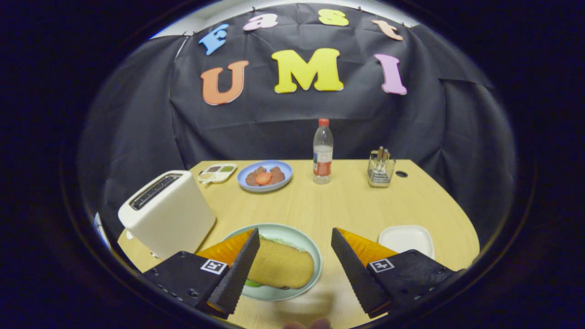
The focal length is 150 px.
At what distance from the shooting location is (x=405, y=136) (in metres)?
0.701

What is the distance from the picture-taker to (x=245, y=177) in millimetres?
550

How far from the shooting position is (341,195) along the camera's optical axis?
42.6 centimetres

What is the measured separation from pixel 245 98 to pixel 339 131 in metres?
0.569

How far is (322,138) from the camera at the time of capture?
1.421 feet

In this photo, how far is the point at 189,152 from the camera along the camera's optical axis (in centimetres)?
83.4

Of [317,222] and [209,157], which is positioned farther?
[209,157]

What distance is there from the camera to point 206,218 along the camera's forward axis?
0.294 m

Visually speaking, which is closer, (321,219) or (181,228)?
(181,228)

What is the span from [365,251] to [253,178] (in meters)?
0.494

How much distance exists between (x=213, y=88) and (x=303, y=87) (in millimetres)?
551

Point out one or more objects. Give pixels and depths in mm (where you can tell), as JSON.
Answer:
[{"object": "small white tray", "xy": [406, 239], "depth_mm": 216}, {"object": "water bottle", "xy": [322, 153]}, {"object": "pale green plate", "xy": [299, 238], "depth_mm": 268}, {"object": "wire utensil holder", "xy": [380, 168]}, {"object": "blue plate", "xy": [265, 177], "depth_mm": 519}, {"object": "white toaster", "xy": [167, 212]}]

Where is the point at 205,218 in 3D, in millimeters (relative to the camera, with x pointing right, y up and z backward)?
(-224, -145, -291)

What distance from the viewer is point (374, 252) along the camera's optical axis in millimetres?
83

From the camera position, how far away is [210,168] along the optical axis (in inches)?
25.15

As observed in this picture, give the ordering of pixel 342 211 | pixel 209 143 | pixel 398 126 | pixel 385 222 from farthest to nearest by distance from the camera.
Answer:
pixel 209 143
pixel 398 126
pixel 342 211
pixel 385 222

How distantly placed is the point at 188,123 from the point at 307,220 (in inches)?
38.95

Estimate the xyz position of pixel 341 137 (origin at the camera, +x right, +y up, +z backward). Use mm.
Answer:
(240, 187, -761)
